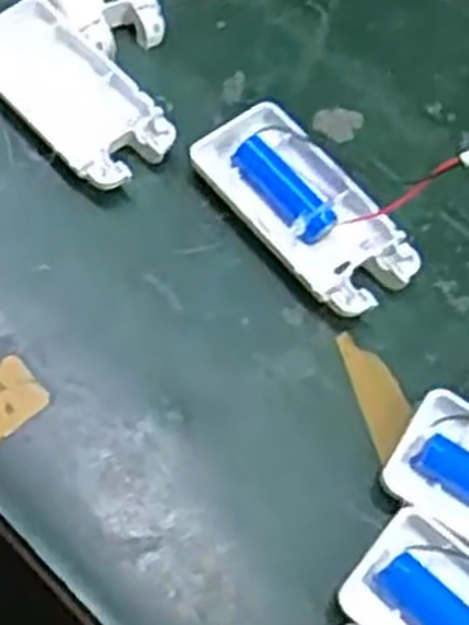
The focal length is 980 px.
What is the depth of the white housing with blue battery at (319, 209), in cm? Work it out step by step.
Edge pixels: (234, 117), (398, 290)
Physical size ~ 9.4 cm
Size in pixels = sqrt((398 - 234)**2 + (290 - 117)**2) = 238 px
Depth = focal length * physical size / size in pixels = 980 * 9.4 / 238 = 38.7 cm
